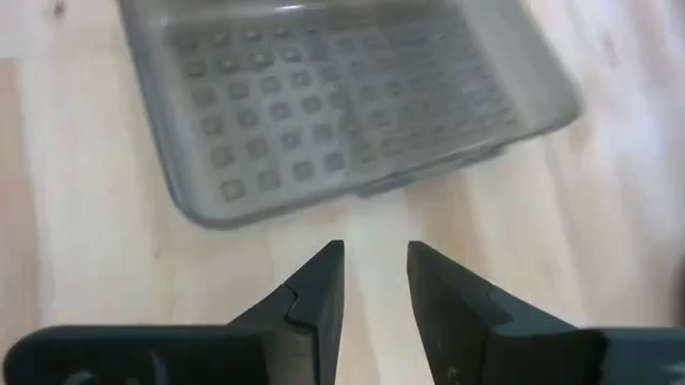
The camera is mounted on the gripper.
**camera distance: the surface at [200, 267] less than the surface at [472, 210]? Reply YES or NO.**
YES

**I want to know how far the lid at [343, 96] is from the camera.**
20.6 cm

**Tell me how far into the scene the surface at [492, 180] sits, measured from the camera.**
22.8 cm

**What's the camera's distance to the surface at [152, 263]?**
16.1 cm

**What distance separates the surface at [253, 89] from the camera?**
19.1 cm

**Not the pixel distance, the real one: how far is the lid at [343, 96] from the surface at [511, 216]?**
13.4 cm

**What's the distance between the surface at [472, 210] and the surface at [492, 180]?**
2.7 cm

